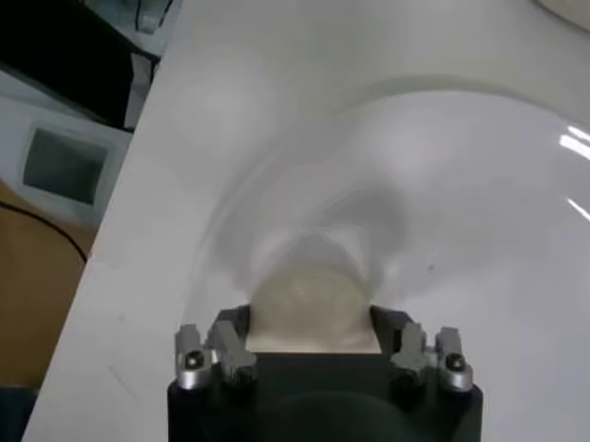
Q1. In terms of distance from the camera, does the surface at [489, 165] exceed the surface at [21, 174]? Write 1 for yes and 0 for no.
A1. 0

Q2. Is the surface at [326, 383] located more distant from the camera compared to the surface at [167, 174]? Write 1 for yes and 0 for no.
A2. 0

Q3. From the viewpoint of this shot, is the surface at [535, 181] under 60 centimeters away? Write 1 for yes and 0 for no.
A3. 1

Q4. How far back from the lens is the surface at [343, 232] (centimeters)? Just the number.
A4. 25.2

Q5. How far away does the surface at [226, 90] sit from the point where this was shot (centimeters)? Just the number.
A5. 27.8

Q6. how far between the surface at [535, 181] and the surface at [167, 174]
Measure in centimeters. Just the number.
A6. 23.9

